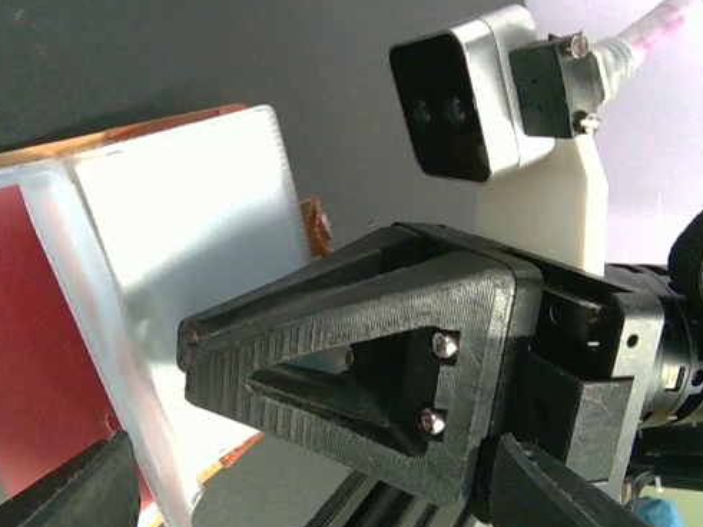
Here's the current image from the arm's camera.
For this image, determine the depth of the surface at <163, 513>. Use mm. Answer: 148 mm
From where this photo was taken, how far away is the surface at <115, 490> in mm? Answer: 81 mm
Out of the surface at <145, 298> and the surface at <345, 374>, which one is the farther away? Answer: The surface at <345, 374>
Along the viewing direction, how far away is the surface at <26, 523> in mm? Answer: 60 mm
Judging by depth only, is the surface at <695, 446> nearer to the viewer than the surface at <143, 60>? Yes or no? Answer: No
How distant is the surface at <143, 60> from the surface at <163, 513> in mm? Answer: 130 mm
